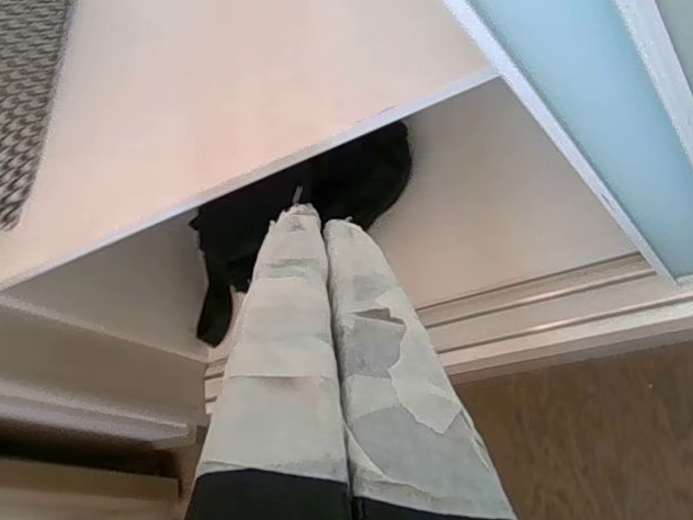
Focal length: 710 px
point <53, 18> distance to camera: 960 millimeters
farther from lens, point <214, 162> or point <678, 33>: Point <214, 162>
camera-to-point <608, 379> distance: 998 millimeters
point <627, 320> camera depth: 940 millimeters
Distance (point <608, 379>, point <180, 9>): 738 millimeters
